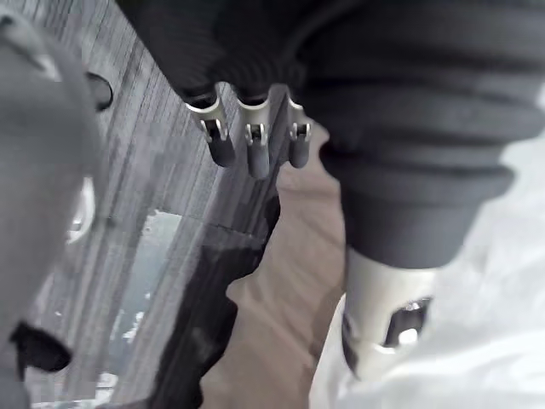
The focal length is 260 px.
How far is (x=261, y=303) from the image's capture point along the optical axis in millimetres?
378

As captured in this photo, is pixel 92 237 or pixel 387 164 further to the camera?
pixel 92 237

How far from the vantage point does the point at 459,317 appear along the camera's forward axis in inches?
7.89

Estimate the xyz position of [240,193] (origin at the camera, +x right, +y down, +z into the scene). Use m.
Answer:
(-0.107, -0.049, 0.701)

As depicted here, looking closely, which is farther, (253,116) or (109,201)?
(109,201)

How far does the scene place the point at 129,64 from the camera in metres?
0.479

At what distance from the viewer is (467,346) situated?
195 mm

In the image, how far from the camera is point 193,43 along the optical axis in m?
0.068

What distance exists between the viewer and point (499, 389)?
18.3cm

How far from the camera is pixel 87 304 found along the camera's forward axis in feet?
2.021

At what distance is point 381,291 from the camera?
0.213 ft

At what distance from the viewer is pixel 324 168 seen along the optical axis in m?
0.068

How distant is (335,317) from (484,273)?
137 millimetres

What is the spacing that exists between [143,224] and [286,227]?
0.397m

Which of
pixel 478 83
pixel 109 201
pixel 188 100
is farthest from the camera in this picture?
pixel 109 201

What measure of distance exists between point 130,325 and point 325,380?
642mm

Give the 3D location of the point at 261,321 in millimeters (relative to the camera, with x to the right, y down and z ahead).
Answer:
(-26, 156, 367)

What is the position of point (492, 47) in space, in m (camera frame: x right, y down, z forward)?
(0.033, -0.025, 0.040)

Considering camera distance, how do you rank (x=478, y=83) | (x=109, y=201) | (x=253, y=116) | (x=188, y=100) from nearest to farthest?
(x=478, y=83) → (x=188, y=100) → (x=253, y=116) → (x=109, y=201)

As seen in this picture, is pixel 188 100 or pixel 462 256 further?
pixel 462 256

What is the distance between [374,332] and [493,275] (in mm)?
179

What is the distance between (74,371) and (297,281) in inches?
28.34

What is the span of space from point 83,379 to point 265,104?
2.966 ft
